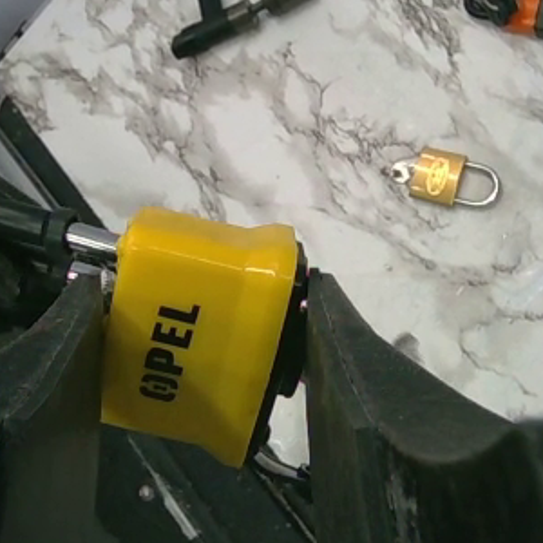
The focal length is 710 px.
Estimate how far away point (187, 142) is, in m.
0.599
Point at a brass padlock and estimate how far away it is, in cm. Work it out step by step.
Position in the image: (431, 174)
Edge pixels: (395, 164), (498, 192)
Apparent size = √((498 - 395)² + (192 - 164)²) = 107 px
Actual size ≈ 7.3 cm
Distance = focal length · actual size / apparent size = 710 · 7.3 / 107 = 48.4 cm
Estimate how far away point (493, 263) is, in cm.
46.8
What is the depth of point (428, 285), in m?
0.484
